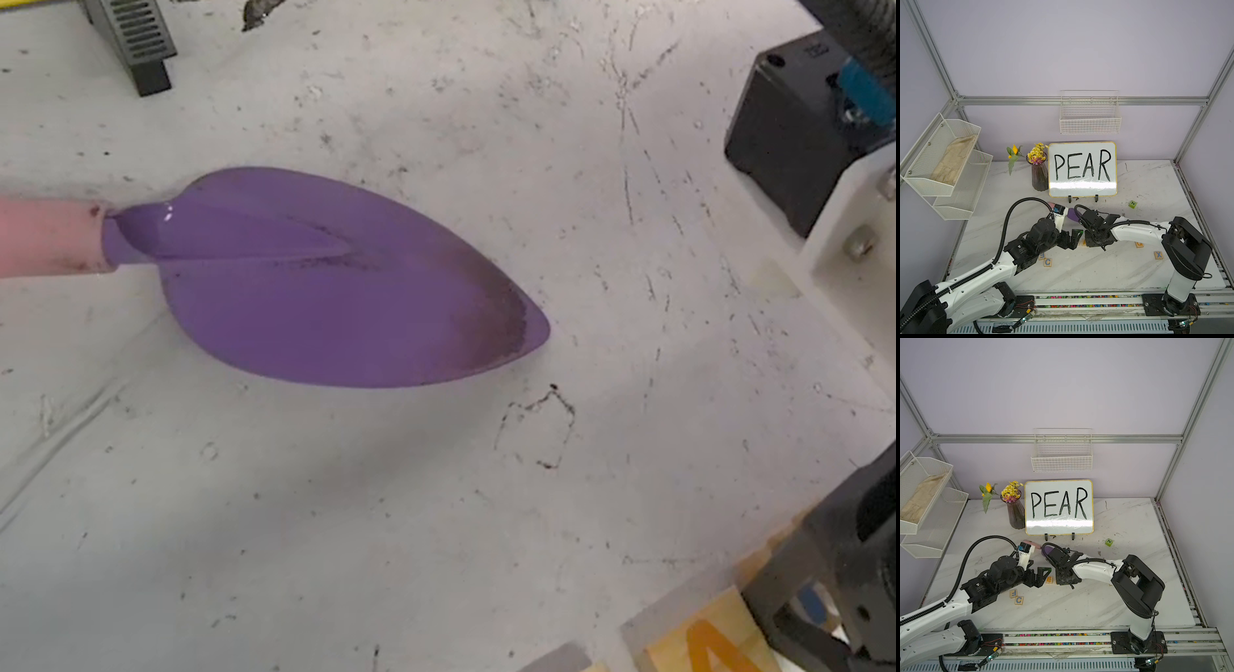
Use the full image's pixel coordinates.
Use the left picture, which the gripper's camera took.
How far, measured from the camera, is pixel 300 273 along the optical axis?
247mm

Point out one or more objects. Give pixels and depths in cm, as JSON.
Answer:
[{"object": "purple trowel", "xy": [328, 279], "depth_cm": 24.8}]

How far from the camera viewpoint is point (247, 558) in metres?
0.247

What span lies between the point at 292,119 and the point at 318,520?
11.8cm

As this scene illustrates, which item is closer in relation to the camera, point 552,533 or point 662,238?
point 552,533

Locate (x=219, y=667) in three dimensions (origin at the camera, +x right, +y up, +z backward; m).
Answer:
(-0.048, -0.072, -0.237)

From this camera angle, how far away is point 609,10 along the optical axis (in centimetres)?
33.4

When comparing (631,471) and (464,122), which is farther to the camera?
(464,122)

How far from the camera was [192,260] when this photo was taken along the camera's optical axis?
0.799 feet

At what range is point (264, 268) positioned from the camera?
0.245m

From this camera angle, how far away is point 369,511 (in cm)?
25.3

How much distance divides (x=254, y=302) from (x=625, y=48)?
6.64 inches

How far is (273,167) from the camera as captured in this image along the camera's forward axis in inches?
11.44

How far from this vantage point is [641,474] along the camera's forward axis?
26.2cm

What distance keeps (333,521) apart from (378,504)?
11 mm

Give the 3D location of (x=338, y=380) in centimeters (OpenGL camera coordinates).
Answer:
(-2.4, -1.0, -23.9)

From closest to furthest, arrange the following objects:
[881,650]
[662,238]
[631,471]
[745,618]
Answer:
[881,650] → [745,618] → [631,471] → [662,238]

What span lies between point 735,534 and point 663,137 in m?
0.136
